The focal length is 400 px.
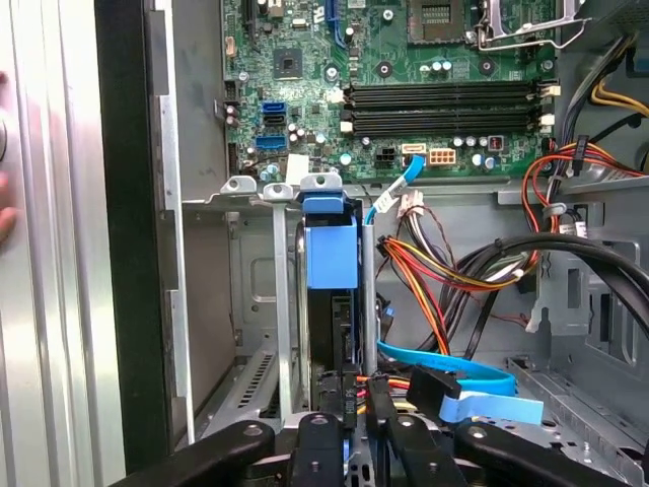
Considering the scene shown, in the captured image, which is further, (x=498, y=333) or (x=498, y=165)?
(x=498, y=333)

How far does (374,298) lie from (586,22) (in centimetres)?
24.7

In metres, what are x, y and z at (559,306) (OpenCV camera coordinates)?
(0.155, 0.039, 0.262)

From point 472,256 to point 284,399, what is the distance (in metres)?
0.163

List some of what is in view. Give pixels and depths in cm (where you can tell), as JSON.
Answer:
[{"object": "drive cage", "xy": [273, 285]}, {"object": "loose cables", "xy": [447, 275]}, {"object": "disk", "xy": [333, 295], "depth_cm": 17.3}]

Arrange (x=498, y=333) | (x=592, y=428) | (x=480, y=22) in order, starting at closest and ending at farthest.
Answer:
(x=592, y=428)
(x=480, y=22)
(x=498, y=333)

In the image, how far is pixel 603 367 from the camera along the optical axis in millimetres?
250

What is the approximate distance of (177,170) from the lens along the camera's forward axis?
15.8cm

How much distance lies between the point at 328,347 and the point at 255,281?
163mm

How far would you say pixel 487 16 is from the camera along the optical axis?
0.285 metres

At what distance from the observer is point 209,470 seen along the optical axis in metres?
0.087

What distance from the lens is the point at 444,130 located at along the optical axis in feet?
0.957

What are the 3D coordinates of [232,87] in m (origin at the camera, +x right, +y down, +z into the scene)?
(-0.068, -0.119, 0.296)

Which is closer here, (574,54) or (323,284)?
(323,284)

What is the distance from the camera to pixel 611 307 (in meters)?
0.301

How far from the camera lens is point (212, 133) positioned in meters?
0.276

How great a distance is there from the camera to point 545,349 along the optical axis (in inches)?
12.53

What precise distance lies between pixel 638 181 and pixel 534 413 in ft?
0.508
